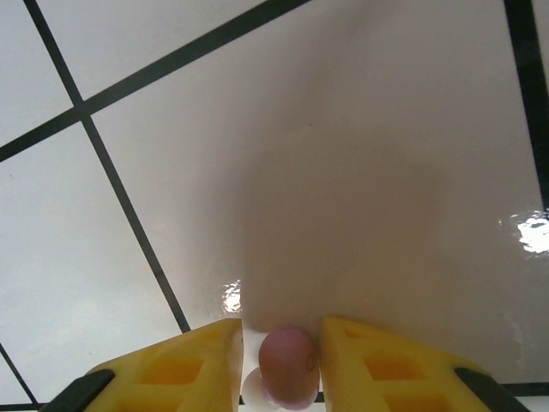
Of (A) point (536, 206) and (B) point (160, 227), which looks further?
(B) point (160, 227)

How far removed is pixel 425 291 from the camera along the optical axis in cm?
7.8

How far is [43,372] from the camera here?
0.459 feet

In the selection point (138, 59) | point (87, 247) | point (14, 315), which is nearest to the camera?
point (138, 59)

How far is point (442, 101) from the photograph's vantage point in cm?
6.5

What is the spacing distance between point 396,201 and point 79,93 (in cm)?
8.6

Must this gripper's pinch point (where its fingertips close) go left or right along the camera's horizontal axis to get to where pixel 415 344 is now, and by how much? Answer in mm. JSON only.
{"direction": "right", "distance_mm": 28}

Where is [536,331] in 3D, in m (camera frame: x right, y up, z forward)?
(0.058, -0.027, 0.074)

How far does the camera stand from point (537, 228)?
0.067m

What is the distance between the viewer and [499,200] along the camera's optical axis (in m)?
0.067

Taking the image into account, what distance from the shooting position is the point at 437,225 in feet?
0.238

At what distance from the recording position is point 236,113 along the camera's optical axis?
7.8cm

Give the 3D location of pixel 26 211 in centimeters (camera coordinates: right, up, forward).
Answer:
(-8.2, -0.1, 11.1)

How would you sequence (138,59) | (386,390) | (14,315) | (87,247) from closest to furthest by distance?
(386,390) → (138,59) → (87,247) → (14,315)

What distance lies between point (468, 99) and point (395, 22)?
20mm

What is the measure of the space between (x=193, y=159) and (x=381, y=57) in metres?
0.049

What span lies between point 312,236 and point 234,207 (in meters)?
0.021

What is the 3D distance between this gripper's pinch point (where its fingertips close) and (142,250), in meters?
0.048

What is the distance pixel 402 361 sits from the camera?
69 millimetres

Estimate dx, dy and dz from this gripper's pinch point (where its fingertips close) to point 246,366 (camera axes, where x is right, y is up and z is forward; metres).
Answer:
(-0.011, -0.014, 0.011)

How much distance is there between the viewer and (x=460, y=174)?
0.223 feet

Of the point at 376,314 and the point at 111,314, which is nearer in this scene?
the point at 376,314

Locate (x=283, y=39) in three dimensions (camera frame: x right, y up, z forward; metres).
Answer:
(0.002, 0.035, 0.070)

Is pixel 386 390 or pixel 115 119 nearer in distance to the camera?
pixel 386 390

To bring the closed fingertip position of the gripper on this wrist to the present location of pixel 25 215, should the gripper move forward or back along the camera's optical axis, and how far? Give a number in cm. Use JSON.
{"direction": "forward", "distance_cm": 1.9}
